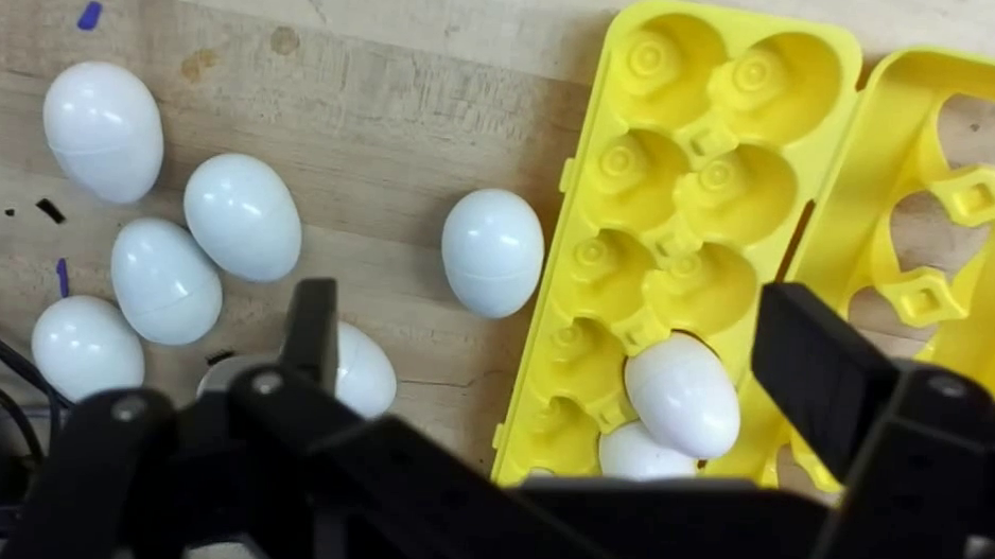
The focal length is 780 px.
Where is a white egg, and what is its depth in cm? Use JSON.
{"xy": [166, 281], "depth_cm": 34.2}
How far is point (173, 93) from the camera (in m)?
0.345
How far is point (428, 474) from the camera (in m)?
0.088
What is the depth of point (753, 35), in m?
0.300
